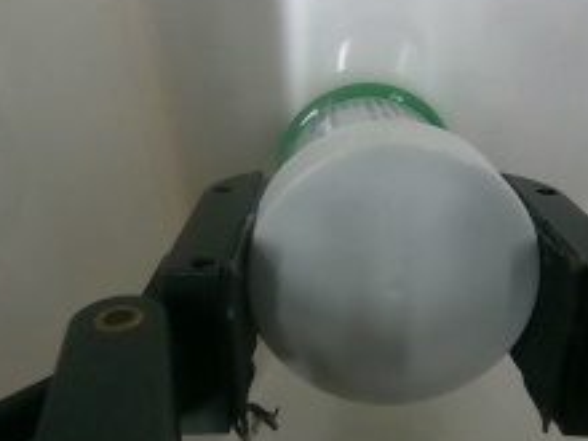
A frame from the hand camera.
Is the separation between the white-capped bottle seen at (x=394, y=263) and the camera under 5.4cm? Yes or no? No.
